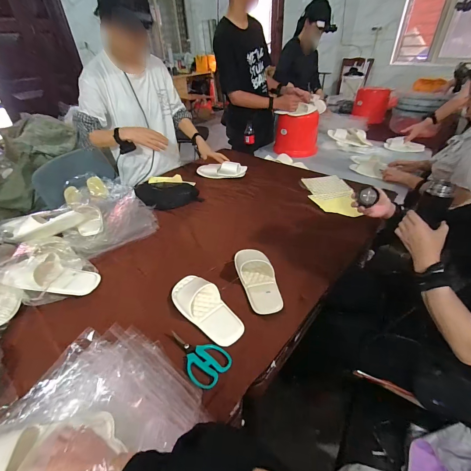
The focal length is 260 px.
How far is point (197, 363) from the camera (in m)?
0.558
